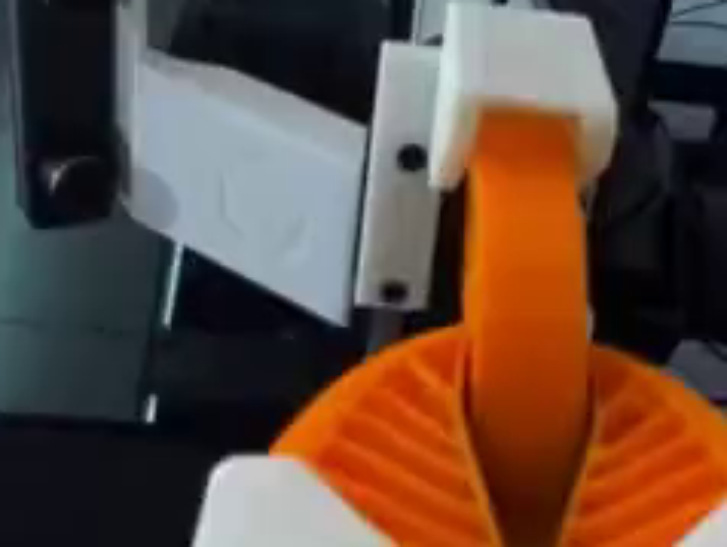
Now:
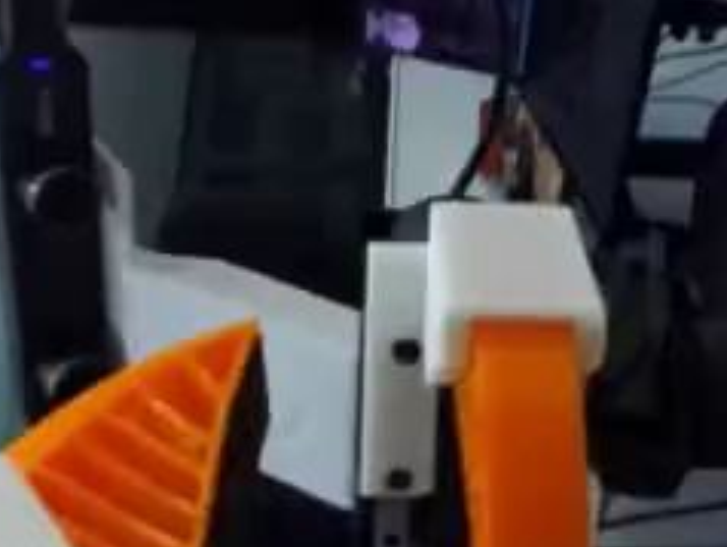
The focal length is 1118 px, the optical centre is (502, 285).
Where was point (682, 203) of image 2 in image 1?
[702, 126]
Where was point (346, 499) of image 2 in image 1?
[340, 315]
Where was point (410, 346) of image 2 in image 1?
[416, 152]
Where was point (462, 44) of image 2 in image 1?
out of view
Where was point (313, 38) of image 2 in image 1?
out of view
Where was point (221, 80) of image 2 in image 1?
out of view
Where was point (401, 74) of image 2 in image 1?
out of view
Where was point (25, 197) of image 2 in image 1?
out of view
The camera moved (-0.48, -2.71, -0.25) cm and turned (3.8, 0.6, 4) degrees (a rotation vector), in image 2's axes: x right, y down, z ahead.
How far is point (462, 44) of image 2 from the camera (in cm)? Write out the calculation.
Same point in image 1: out of view, so can't triangulate
Estimated depth ≈ 122.2 cm
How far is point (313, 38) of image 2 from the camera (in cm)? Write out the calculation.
Same point in image 1: out of view, so can't triangulate
Estimated depth ≈ 322.5 cm
